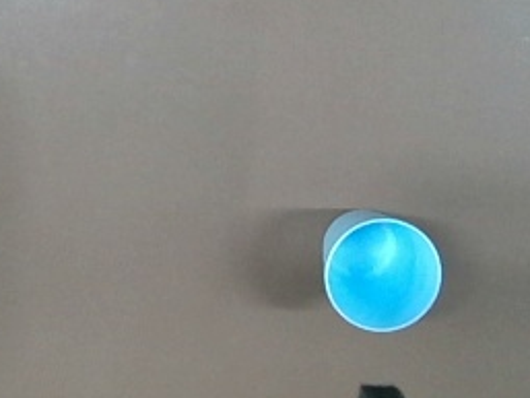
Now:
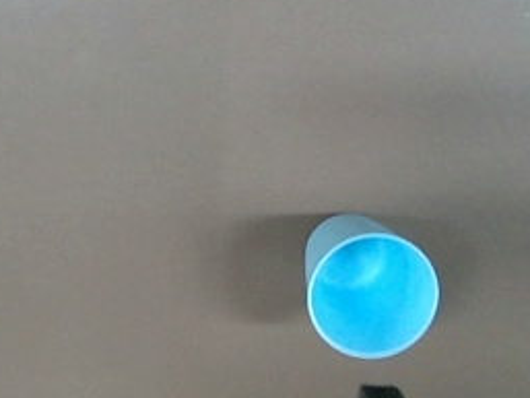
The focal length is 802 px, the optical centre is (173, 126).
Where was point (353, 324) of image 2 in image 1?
[364, 303]
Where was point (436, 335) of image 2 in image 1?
[440, 326]
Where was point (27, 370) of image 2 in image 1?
[66, 341]
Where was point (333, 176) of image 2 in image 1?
[350, 175]
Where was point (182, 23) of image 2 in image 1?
[221, 33]
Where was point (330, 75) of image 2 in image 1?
[351, 84]
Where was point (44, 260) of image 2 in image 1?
[87, 241]
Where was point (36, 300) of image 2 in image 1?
[78, 277]
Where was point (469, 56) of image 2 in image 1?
[474, 73]
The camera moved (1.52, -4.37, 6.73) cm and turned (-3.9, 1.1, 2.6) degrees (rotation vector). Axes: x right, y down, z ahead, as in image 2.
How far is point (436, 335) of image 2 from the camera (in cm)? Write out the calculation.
Match in image 1: (440, 326)
Lens distortion: small
Corrected for the turn = (440, 326) rotated by (3.9, -1.1, -2.6) degrees = (427, 256)
Shift in y = 256 - 335 = -79 px
Pixels from centre = 256 - 126 = 130 px
Depth = (focal length · move down - pixels from centre · move ahead) / shift = (802 · (-4.37) - 130 · 6.73) / (-79) = (-3504.74 - 874.9) / (-79) = -4379.64 / (-79) = 55.4 cm
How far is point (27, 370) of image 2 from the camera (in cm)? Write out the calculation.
Match in image 1: (66, 341)
Lens distortion: small
Corrected for the turn = (66, 341) rotated by (3.9, -1.1, -2.6) degrees = (61, 289)
Shift in y = 289 - 370 = -81 px
Pixels from centre = 289 - 126 = 163 px
Depth = (focal length · move down - pixels from centre · move ahead) / shift = (802 · (-4.37) - 163 · 6.73) / (-81) = (-3504.74 - 1096.99) / (-81) = -4601.73 / (-81) = 56.8 cm
